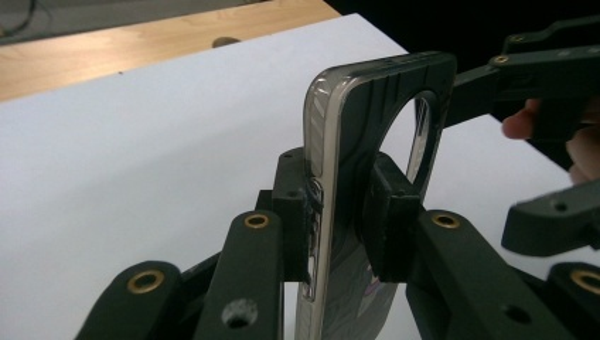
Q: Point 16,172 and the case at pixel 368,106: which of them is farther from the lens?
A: point 16,172
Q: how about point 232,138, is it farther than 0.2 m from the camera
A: yep
